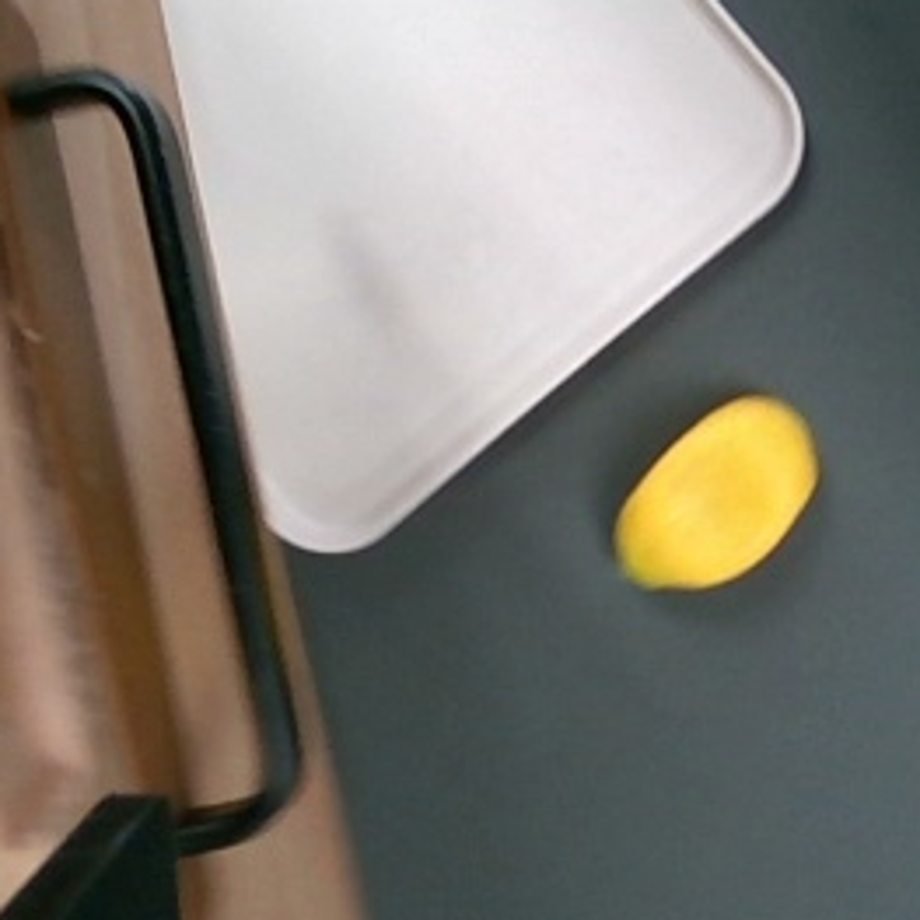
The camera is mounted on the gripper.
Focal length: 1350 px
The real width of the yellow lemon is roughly 2.1 inches.
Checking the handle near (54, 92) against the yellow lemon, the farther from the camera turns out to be the yellow lemon.
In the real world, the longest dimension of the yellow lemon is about 3.4 inches.
